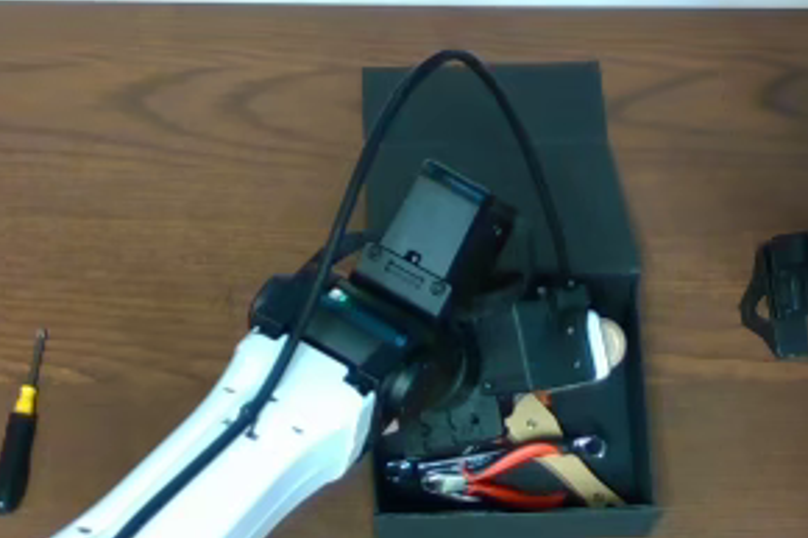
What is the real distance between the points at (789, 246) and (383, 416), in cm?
26.7
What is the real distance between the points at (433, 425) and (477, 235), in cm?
14.8
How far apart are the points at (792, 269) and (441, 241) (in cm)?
21.4
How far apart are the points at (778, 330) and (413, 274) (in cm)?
22.0
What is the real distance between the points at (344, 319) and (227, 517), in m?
0.122
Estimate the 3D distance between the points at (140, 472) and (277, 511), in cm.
6.9
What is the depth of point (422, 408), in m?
0.623
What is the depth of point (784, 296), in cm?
70.6
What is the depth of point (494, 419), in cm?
73.7
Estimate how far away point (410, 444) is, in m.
0.755
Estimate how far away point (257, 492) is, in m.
0.509
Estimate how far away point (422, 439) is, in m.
0.753
